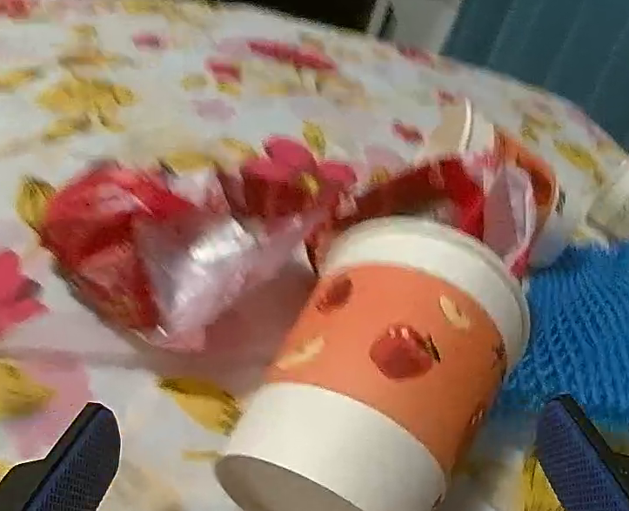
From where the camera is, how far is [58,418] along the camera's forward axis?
0.145 metres

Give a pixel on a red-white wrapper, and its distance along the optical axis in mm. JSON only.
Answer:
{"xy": [144, 248], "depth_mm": 164}

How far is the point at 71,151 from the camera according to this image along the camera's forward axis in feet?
0.830

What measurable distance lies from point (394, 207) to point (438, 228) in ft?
0.112

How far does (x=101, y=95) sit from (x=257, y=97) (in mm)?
109

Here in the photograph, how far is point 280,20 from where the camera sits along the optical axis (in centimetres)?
53.6

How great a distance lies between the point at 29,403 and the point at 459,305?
0.436 feet

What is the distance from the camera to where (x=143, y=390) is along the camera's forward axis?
0.163 m

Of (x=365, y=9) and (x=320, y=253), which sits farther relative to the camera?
(x=365, y=9)

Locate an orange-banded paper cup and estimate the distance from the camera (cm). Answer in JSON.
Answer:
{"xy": [371, 396], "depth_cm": 11.5}

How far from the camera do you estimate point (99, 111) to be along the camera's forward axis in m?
0.292

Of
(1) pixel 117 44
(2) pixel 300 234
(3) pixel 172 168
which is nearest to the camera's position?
(2) pixel 300 234

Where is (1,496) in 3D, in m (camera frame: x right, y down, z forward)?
(-0.054, 0.041, 0.072)

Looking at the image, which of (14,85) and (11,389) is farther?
(14,85)

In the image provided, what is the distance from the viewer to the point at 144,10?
461 millimetres

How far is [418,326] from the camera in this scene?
12.9 cm

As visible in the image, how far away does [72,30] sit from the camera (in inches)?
15.12

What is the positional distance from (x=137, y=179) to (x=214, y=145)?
0.120 m

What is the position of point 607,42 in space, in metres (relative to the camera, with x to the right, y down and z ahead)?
(0.503, -0.371, 0.761)

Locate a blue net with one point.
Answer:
(588,335)
